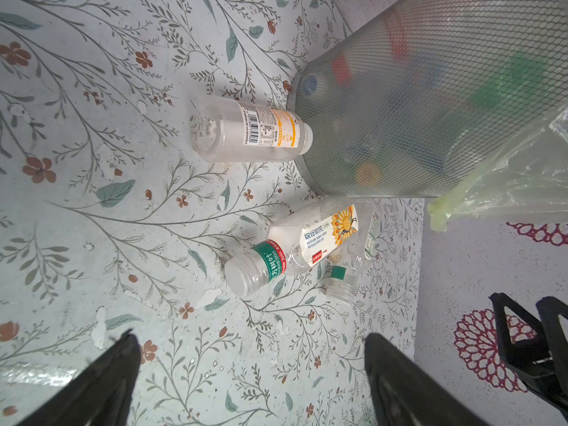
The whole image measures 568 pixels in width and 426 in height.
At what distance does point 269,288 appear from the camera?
1.040ft

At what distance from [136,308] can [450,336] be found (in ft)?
2.720

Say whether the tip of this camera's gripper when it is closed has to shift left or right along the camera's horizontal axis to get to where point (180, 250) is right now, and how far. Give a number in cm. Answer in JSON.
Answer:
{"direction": "left", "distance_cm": 9.2}

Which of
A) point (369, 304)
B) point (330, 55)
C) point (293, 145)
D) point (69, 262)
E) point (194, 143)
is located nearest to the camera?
point (69, 262)

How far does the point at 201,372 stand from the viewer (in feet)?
0.790

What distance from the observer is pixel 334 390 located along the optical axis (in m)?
0.424

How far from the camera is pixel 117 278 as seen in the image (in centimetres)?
18.6

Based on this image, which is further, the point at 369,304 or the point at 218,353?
the point at 369,304

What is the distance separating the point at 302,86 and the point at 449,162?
201 millimetres

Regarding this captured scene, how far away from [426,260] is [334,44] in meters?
0.671

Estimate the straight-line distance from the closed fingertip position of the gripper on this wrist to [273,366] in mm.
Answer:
264

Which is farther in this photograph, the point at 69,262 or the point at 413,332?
the point at 413,332

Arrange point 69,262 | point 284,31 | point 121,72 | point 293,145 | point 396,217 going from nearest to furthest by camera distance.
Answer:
1. point 69,262
2. point 121,72
3. point 293,145
4. point 284,31
5. point 396,217

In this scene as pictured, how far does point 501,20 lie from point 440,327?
75.9cm

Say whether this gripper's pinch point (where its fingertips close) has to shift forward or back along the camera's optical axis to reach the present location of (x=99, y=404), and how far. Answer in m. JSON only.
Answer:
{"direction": "back", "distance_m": 0.030}

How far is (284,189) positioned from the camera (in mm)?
343

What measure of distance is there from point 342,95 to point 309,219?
147mm

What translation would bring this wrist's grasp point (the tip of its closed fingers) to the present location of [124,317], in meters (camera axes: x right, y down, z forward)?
(-0.124, 0.034, 0.096)

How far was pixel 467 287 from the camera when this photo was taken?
74.3cm

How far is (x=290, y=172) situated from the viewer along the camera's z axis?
0.354 metres

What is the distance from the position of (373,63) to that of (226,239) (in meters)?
0.243

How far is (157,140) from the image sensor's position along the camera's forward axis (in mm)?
213

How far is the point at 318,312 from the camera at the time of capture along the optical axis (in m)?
0.396

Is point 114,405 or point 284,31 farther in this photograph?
point 284,31

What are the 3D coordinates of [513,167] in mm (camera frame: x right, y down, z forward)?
(176, -34, 209)

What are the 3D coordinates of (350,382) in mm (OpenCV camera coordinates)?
(120, 294, 464)

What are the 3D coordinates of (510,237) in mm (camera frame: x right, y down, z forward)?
(601, 60, 725)
